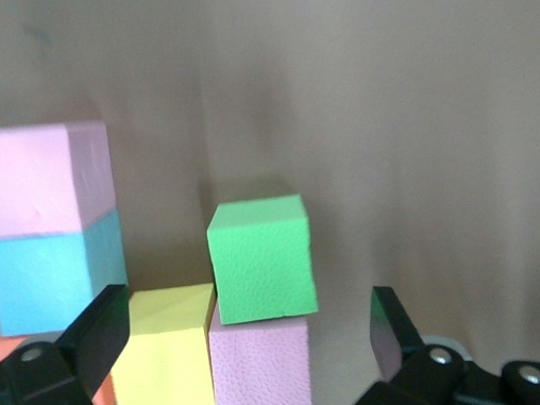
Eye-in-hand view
Query: Measure the width of the green block @ 258,237 from the image.
Result: 5.7 cm
Query: Can you tell how far the pink block @ 41,179 is from the camera?
Result: 22.9 cm
Query: From where this photo was taken, how far away is the light blue block @ 44,276?
Result: 23.6 cm
